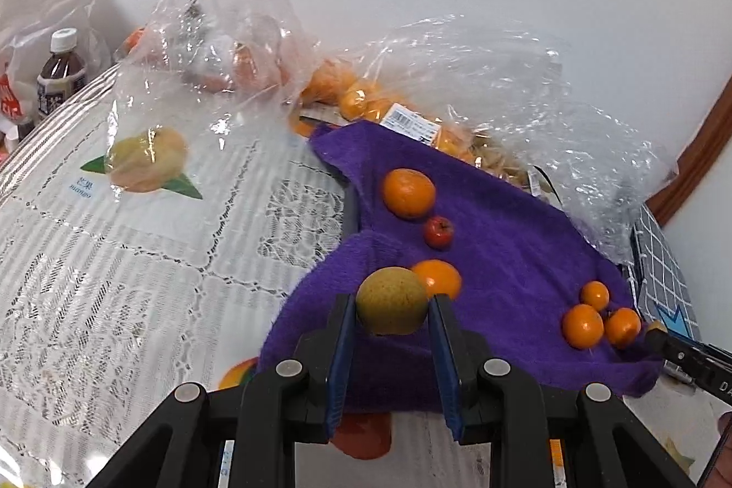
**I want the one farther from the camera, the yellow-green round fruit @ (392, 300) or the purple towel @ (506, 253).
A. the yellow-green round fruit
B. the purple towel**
B

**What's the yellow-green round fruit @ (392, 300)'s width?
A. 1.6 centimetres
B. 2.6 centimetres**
B

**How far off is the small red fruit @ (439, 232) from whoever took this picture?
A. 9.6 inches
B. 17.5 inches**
A

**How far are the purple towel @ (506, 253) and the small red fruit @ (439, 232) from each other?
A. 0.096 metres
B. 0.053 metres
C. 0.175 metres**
A

